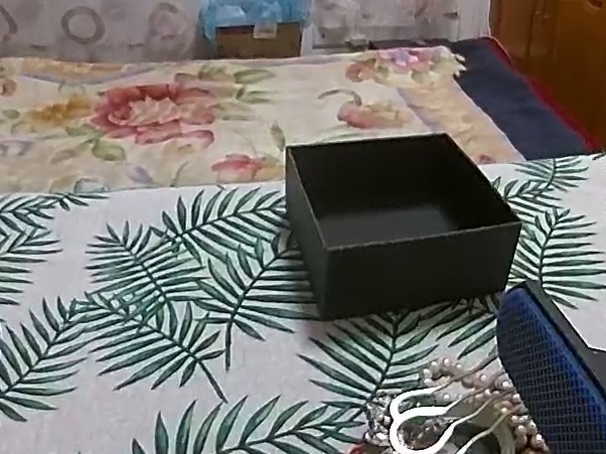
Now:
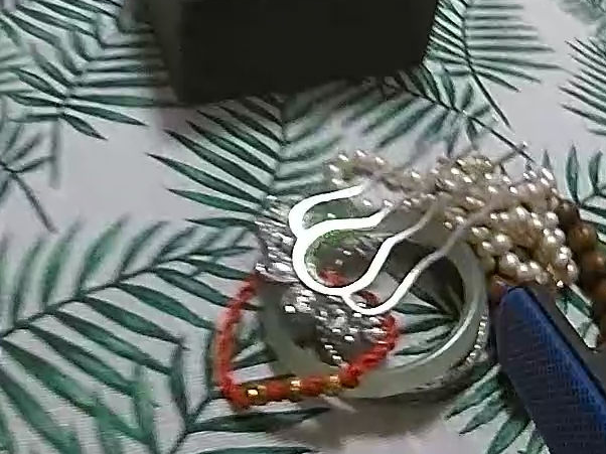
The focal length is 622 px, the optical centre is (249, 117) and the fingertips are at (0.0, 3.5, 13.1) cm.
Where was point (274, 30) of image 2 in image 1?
[393, 272]
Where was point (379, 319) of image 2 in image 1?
out of view
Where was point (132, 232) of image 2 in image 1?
[282, 407]
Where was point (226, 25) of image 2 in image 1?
[359, 266]
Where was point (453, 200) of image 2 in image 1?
[503, 396]
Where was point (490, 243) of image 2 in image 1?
[525, 426]
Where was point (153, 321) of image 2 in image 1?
out of view
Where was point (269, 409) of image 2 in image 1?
out of view
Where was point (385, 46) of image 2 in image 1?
[473, 280]
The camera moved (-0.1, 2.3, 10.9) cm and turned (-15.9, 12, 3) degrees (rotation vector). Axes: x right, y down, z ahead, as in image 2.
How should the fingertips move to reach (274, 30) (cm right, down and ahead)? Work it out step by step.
Same point in image 1: (393, 272)
Lens distortion: too large to triangulate
Estimated depth ~ 26.0 cm
Right of the camera = (x - centre x) * depth / focal length = (274 - 249) * 26.0 / 622 = 1.0 cm
Down from the camera = (y - centre y) * depth / focal length = (30 - 117) * 26.0 / 622 = -3.6 cm
From the fingertips = (right, down, depth) - fingertips = (1.0, -3.6, 26.0) - (0.0, 3.5, 13.1) = (1.0, -7.1, 12.9) cm
Between the fingers? no
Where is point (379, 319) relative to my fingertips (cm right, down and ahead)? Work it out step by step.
Same point in image 1: out of view, so can't triangulate
Estimated depth ~ 18.0 cm
Right of the camera ~ 4.0 cm
Down from the camera ~ 6.2 cm
From the fingertips = (right, down, depth) - fingertips = (4.0, 6.2, 18.0) - (0.0, 3.5, 13.1) = (4.0, 2.7, 4.9) cm
Between the fingers? no
